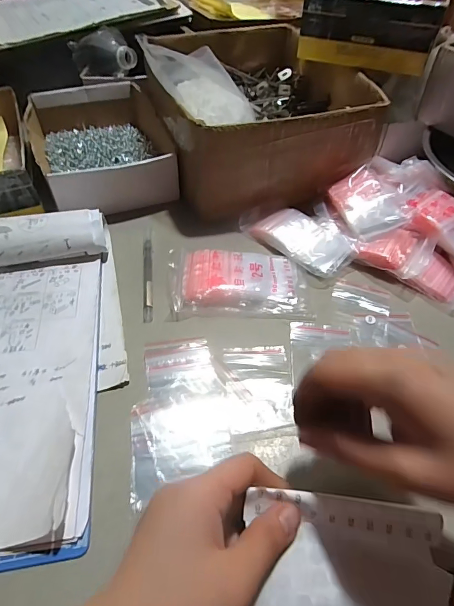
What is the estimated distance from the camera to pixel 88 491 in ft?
0.912

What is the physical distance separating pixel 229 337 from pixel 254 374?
0.047 metres

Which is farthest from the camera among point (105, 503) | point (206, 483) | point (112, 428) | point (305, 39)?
point (305, 39)

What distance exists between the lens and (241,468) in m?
0.232

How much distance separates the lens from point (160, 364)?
34.7 cm

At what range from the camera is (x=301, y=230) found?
0.453 meters

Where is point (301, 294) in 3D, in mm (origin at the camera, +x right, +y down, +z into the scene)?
(79, -9, 403)

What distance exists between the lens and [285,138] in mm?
430

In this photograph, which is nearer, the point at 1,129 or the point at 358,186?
the point at 358,186

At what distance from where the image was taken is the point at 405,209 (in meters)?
0.420

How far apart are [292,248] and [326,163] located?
4.93 inches

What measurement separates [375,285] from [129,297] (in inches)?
10.59

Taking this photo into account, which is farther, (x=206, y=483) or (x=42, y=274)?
(x=42, y=274)

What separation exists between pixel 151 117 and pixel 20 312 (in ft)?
1.206

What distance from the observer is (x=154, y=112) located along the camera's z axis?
1.840 feet

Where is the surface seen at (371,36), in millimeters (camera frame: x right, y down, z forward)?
(188, -348, 493)

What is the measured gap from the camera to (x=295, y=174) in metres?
0.471

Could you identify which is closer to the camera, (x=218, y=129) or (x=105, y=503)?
(x=105, y=503)

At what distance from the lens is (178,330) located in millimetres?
377

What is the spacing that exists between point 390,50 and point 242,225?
0.307 meters

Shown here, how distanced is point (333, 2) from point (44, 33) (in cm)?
44.1

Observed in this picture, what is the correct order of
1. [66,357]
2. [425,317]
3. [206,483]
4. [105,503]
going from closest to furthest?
[206,483], [105,503], [66,357], [425,317]

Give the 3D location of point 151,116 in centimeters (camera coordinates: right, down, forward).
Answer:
(-11.5, -28.5, 57.8)
